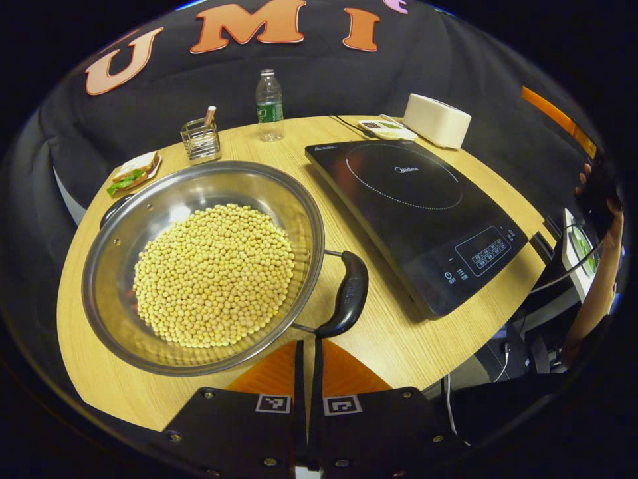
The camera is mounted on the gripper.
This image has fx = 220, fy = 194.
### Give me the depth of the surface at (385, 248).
0.216 m

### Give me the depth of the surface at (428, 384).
0.155 m

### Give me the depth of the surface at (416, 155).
0.356 m

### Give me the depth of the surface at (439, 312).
0.167 m

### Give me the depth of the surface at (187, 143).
0.360 m

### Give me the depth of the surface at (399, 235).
0.224 m

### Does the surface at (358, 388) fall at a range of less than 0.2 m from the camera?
yes

